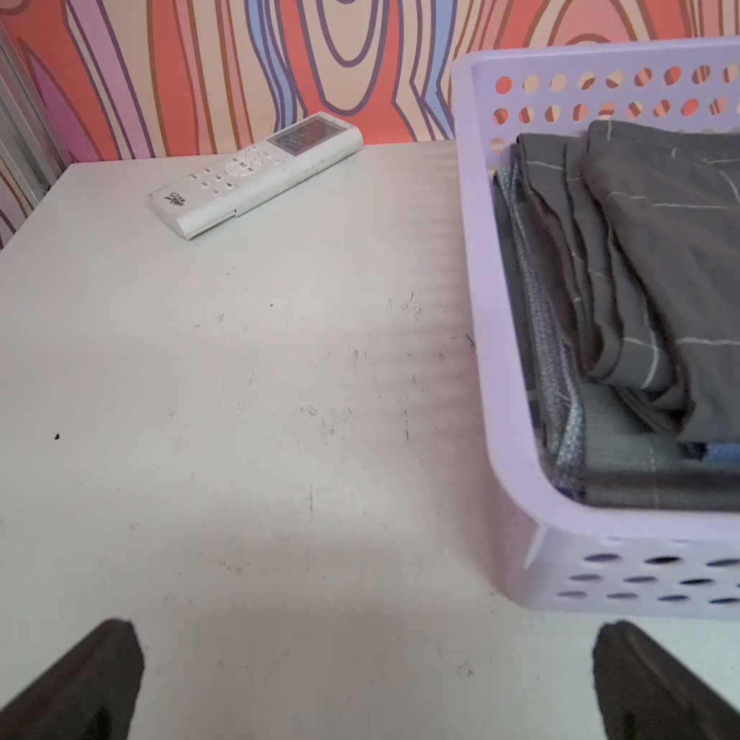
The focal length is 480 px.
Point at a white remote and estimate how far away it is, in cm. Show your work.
Pixel: (220, 191)
Opposite edges: (162, 217), (352, 126)
Size in the image = √((352 - 162)² + (217 - 126)²) = 211 px
Physical size ≈ 15.5 cm
Depth = focal length · physical size / size in the image = 480 · 15.5 / 211 = 35.3 cm
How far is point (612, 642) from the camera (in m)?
0.089
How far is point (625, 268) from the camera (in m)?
0.178
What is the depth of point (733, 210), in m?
0.204
